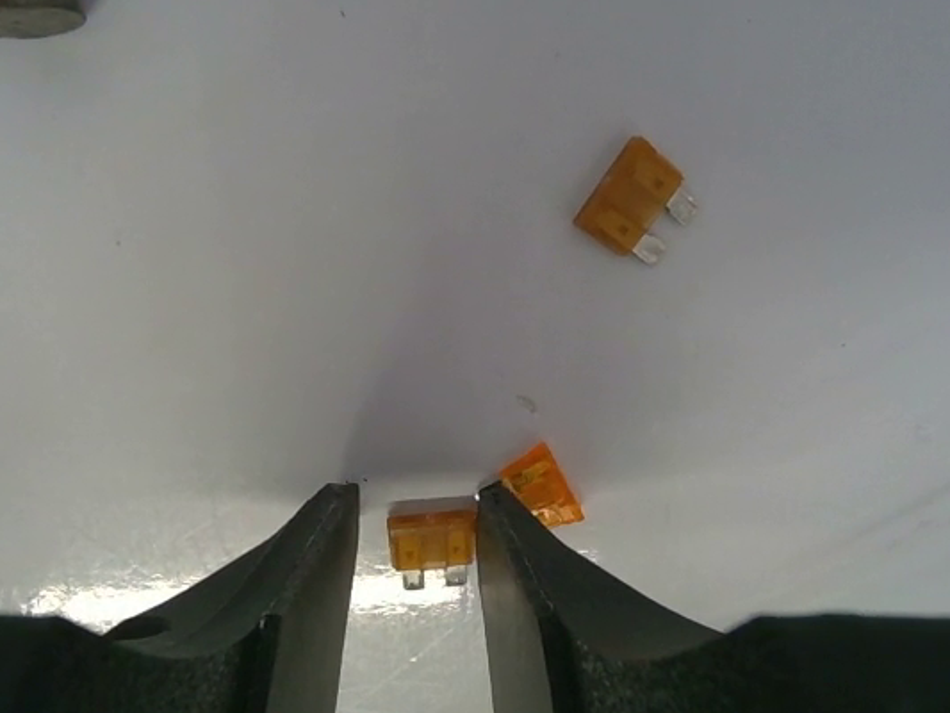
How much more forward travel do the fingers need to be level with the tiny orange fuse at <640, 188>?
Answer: 3.5 centimeters.
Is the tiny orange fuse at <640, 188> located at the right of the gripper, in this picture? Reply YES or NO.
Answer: YES.
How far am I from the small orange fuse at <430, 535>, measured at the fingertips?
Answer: 1.0 centimeters.
